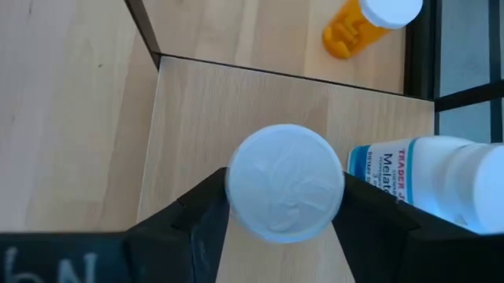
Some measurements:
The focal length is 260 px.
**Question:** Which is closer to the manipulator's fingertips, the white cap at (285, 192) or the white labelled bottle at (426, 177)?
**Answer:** the white cap

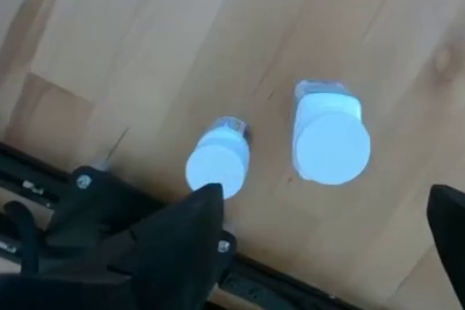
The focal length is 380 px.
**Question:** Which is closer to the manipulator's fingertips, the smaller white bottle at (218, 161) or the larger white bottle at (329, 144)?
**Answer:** the larger white bottle

